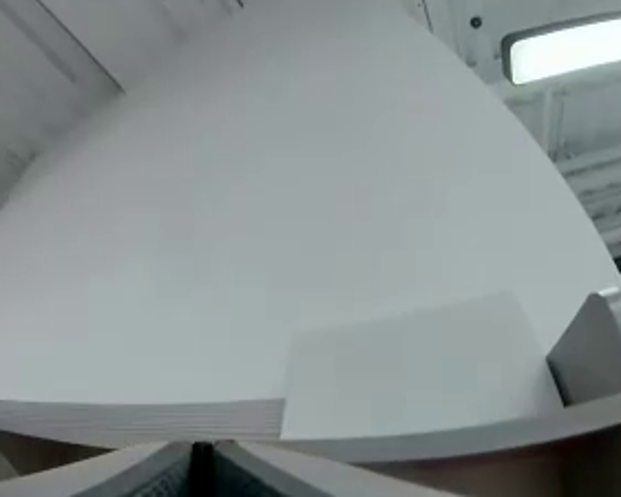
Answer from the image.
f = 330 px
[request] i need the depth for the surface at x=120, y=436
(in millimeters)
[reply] 195 mm
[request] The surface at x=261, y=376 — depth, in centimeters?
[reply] 32.1 cm
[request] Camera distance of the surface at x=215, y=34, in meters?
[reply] 1.213 m
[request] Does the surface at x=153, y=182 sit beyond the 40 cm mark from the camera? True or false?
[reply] True
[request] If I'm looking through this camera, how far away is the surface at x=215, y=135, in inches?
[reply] 26.0 in
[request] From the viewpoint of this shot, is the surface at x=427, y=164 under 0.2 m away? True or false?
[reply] False
